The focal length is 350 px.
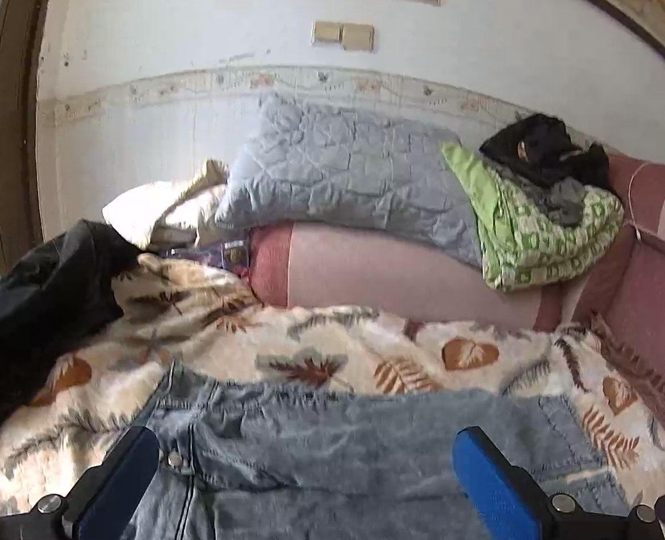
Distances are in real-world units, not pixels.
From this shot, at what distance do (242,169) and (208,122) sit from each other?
34.2 centimetres

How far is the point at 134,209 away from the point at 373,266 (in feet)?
1.90

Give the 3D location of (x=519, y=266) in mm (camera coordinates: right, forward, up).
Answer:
(393, 661, 22)

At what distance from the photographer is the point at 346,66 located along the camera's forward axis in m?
0.89

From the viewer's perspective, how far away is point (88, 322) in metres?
0.49

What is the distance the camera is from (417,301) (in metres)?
0.77

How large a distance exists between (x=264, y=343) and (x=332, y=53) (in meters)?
0.83

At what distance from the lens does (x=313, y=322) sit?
67.7cm

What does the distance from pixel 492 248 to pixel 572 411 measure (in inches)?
14.80

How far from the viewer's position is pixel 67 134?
91.0 cm

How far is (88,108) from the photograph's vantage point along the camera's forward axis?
34.94 inches

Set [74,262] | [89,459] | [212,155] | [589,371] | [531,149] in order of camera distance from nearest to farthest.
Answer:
1. [89,459]
2. [74,262]
3. [589,371]
4. [531,149]
5. [212,155]

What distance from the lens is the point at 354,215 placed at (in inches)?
29.37

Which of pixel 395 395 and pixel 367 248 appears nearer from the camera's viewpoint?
pixel 395 395

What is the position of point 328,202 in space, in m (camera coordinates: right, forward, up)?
(-0.007, 0.732, 0.144)

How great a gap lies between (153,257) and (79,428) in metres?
0.51

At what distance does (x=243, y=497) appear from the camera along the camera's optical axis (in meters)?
0.28

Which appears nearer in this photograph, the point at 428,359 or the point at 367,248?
the point at 428,359

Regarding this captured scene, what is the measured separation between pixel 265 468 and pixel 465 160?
0.77m

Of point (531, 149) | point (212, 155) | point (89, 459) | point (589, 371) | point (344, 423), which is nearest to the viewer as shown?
point (89, 459)

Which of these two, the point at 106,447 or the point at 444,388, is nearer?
the point at 106,447

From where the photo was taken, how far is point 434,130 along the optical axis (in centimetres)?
85.8

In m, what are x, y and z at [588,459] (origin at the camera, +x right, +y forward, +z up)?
(0.385, 0.351, -0.249)
